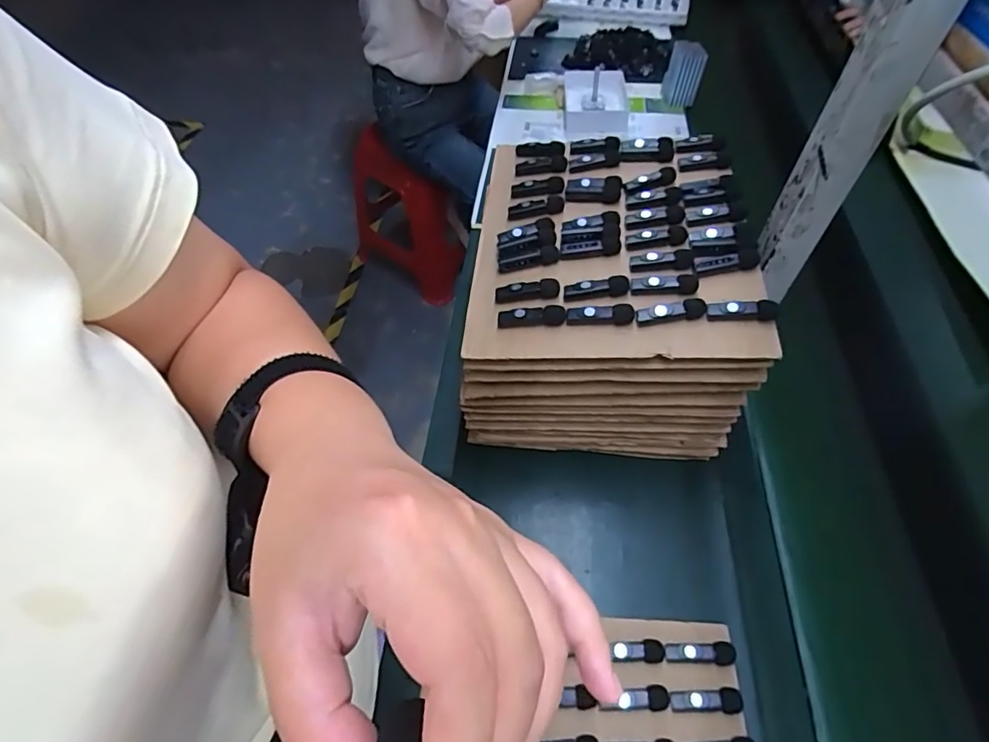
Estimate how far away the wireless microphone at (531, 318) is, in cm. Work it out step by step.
Edges: (497, 317), (566, 315)
Actual size across the line of sight ≈ 6.7 cm
Size in pixels = √((566 − 497)² + (317 − 315)²) = 69 px
Focal length ≈ 530 px
Distance = focal length × actual size / size in pixels = 530 × 6.7 / 69 = 51.5 cm
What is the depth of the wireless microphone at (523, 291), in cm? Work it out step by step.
Edges: (495, 294), (559, 288)
Actual size across the line of sight ≈ 6.6 cm
Size in pixels = √((559 − 495)² + (294 − 288)²) = 64 px
Distance = focal length × actual size / size in pixels = 530 × 6.6 / 64 = 54.7 cm
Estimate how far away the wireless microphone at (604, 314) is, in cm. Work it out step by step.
Edges: (566, 314), (635, 314)
Actual size across the line of sight ≈ 6.6 cm
Size in pixels = 635 − 566 = 69 px
Distance = focal length × actual size / size in pixels = 530 × 6.6 / 69 = 50.7 cm
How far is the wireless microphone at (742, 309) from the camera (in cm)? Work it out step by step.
Edges: (706, 310), (778, 310)
Actual size across the line of sight ≈ 6.8 cm
Size in pixels = 778 − 706 = 72 px
Distance = focal length × actual size / size in pixels = 530 × 6.8 / 72 = 50.1 cm
